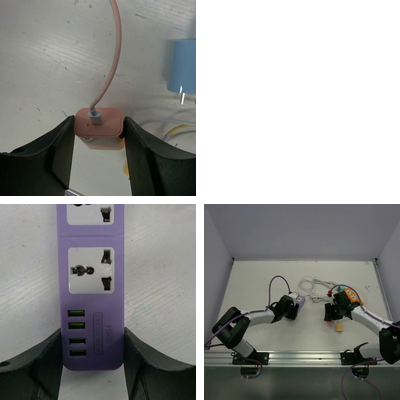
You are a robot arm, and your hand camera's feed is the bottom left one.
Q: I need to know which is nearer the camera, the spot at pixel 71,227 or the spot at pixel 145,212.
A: The spot at pixel 71,227
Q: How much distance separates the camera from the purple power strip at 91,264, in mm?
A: 118mm
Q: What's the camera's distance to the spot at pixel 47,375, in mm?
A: 91mm
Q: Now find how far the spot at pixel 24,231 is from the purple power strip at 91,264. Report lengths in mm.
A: 71mm
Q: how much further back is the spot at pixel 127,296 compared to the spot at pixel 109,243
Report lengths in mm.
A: 38mm
